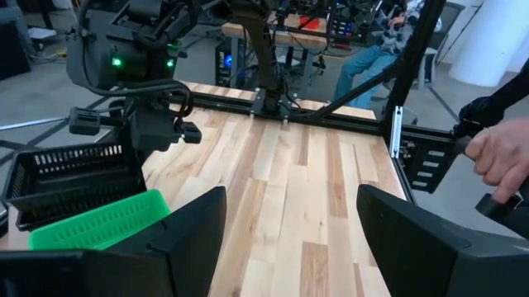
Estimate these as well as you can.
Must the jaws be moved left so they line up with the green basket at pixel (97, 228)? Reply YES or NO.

YES

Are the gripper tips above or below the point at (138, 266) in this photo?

above

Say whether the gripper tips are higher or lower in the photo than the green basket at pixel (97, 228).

higher

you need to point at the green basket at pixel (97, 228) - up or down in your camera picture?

down

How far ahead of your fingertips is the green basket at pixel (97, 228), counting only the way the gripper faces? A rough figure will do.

0.21 metres

